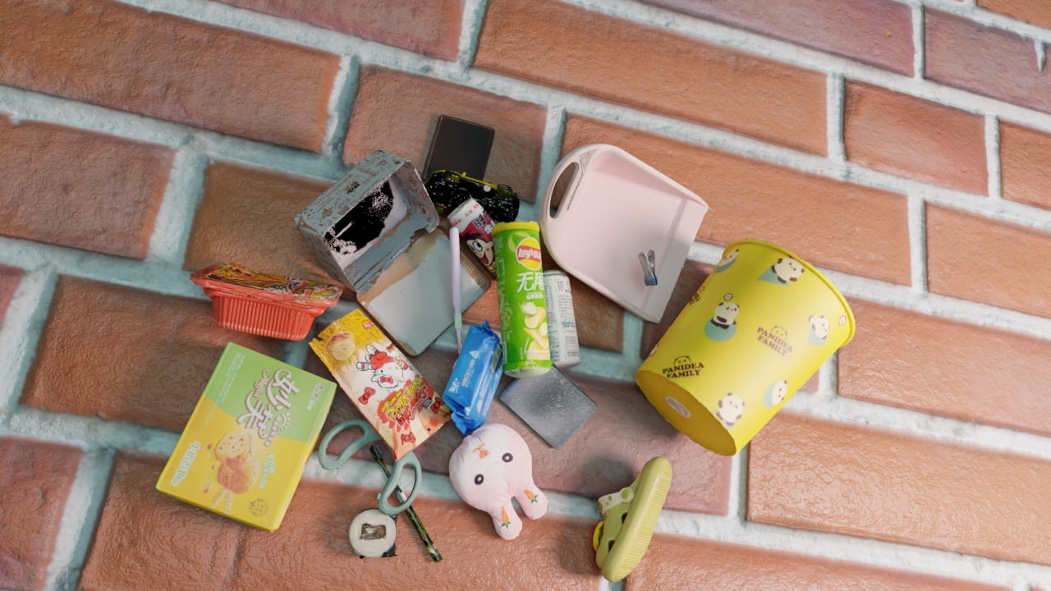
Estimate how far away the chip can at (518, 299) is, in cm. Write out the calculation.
Edge pixels: (516, 220), (527, 377)
Real span parallel to the image plane ≈ 22.5 cm
Apparent span = sqrt((527 - 516)^2 + (377 - 220)^2) = 157 px
Focal length ≈ 750 px
Depth = focal length * real span / apparent span = 750 * 22.5 / 157 = 107.5 cm
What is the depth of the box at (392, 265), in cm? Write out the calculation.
Edge pixels: (336, 181), (453, 324)
Real span parallel to the image plane ≈ 27.0 cm
Apparent span = sqrt((453 - 336)^2 + (324 - 181)^2) = 185 px
Depth = focal length * real span / apparent span = 750 * 27.0 / 185 = 109.5 cm
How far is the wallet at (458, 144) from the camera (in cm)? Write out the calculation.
Edge pixels: (442, 115), (424, 180)
Real span parallel to the image plane ≈ 10.9 cm
Apparent span = sqrt((442 - 424)^2 + (180 - 115)^2) = 67 px
Depth = focal length * real span / apparent span = 750 * 10.9 / 67 = 122.0 cm
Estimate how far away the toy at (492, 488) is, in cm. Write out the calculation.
Edge pixels: (469, 434), (537, 519)
Real span parallel to the image plane ≈ 15.6 cm
Apparent span = sqrt((537 - 469)^2 + (519 - 434)^2) = 109 px
Depth = focal length * real span / apparent span = 750 * 15.6 / 109 = 107.3 cm
